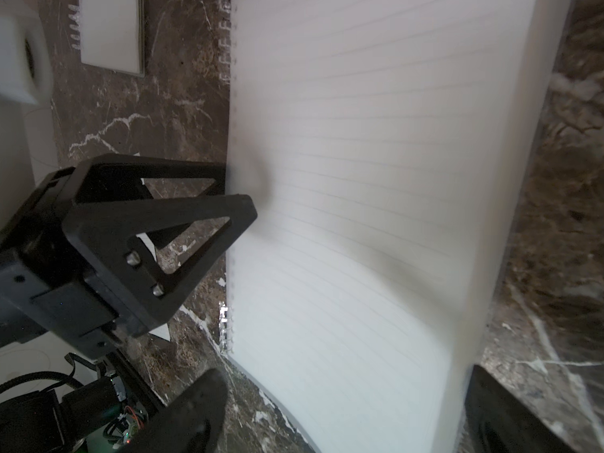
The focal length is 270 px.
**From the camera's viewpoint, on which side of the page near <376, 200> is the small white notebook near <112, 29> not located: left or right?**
Right

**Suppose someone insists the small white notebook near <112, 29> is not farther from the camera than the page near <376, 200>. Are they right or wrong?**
Wrong

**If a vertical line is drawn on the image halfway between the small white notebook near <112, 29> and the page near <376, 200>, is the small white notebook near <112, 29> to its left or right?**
Left

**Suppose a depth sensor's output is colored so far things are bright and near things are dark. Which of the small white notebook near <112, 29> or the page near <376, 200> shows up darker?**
The page

